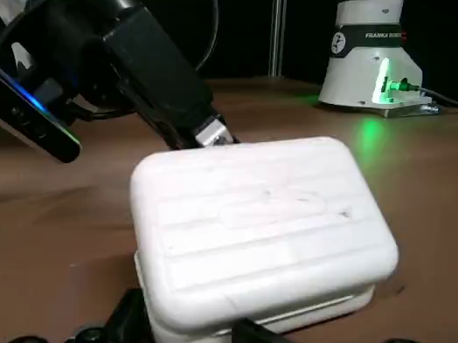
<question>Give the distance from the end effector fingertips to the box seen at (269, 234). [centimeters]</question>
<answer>5cm in a straight line.</answer>
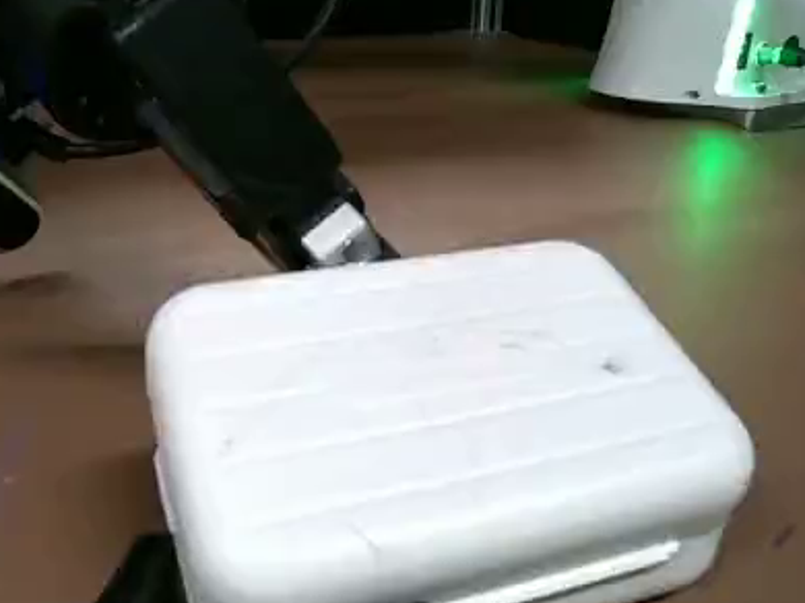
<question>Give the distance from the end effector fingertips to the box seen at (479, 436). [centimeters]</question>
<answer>5cm in a straight line.</answer>
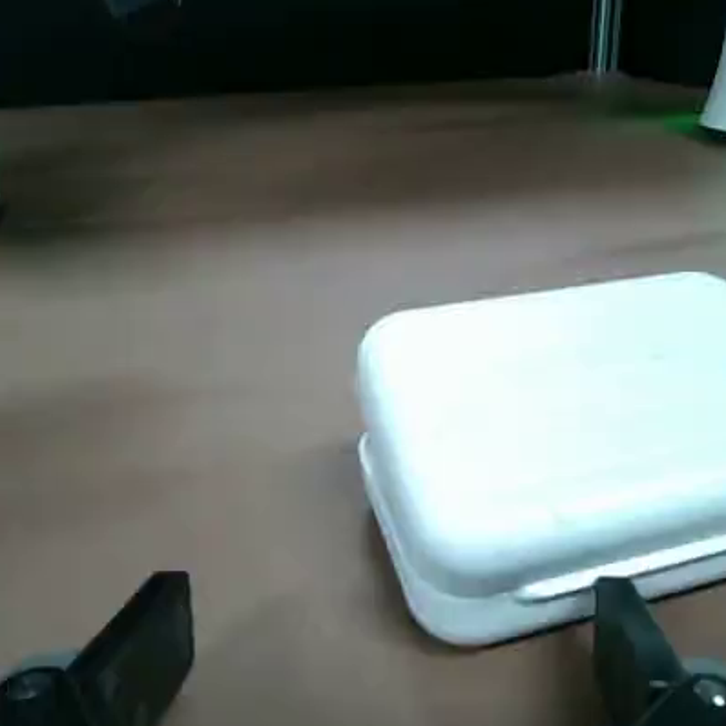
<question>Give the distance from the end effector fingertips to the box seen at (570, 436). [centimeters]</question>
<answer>5cm in a straight line.</answer>
